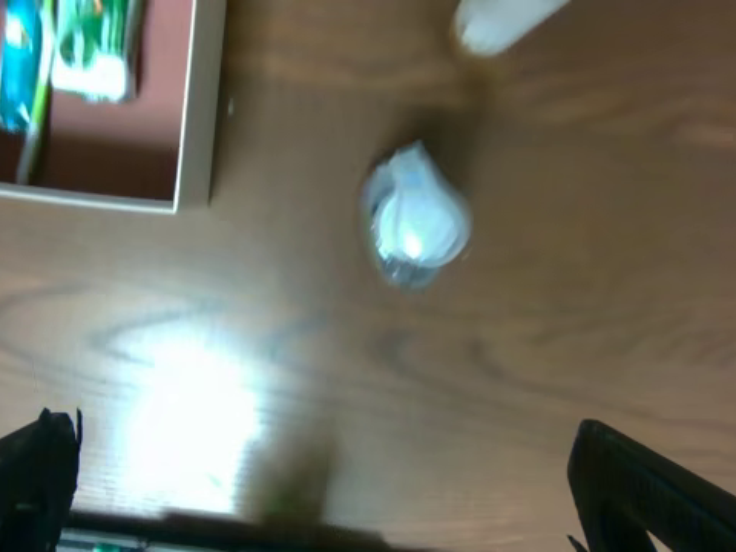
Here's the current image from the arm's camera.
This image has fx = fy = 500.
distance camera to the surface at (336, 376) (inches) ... 16.3
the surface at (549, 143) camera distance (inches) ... 15.8
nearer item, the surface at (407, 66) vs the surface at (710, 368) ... surface at (407, 66)
